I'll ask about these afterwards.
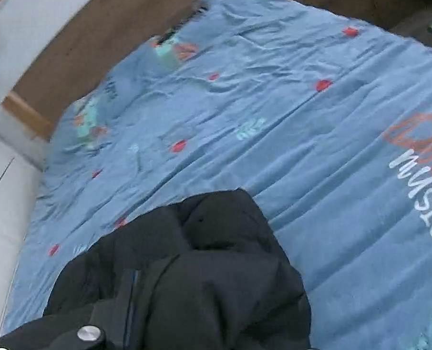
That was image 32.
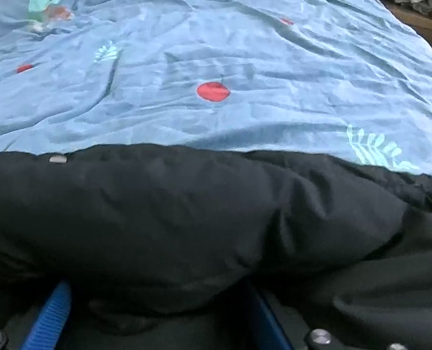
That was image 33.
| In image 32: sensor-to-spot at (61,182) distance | 124 centimetres |
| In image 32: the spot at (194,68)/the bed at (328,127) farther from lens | The spot at (194,68) |
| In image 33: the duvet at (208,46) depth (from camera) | 45 centimetres |
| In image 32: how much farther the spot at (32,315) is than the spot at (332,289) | 33 centimetres |
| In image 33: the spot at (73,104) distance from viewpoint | 38 centimetres |
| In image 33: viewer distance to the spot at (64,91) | 40 centimetres |
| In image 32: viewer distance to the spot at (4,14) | 121 centimetres |
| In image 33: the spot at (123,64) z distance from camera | 44 centimetres |
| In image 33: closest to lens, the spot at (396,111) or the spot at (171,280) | The spot at (171,280) |
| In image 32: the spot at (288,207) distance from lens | 44 centimetres |
